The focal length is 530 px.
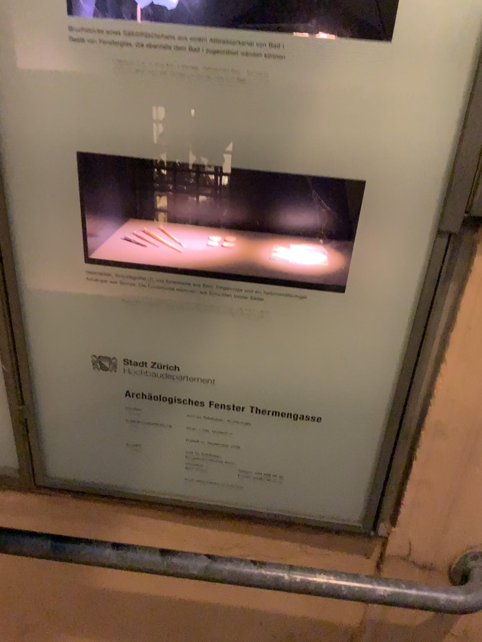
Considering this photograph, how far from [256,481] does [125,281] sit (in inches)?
16.1

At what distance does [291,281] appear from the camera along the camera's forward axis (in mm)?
745

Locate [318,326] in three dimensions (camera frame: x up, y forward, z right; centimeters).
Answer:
(-2, 76, 11)

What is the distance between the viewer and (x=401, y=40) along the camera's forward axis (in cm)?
58

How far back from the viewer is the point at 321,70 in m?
0.61

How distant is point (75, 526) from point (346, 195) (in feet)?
2.53

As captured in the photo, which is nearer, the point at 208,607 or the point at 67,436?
the point at 67,436

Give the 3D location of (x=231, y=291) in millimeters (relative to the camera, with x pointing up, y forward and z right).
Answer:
(32, 749, -13)

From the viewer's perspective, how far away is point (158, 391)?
33.1 inches

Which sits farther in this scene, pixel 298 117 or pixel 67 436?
pixel 67 436

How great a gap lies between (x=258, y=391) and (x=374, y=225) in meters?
0.30

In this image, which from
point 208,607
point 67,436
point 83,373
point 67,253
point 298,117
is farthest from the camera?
point 208,607

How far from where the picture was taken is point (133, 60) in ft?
2.04

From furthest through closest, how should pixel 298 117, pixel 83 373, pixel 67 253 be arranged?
1. pixel 83 373
2. pixel 67 253
3. pixel 298 117

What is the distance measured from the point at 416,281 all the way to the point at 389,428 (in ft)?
0.80

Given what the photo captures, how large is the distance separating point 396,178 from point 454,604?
2.27ft

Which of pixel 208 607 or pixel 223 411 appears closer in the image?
pixel 223 411

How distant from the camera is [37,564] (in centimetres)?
107

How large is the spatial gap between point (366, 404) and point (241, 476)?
254 millimetres

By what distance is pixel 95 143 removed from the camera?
67 centimetres

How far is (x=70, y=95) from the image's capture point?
25.6 inches

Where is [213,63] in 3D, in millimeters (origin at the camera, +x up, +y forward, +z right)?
(289, 615, -31)

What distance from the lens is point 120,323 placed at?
31.2 inches
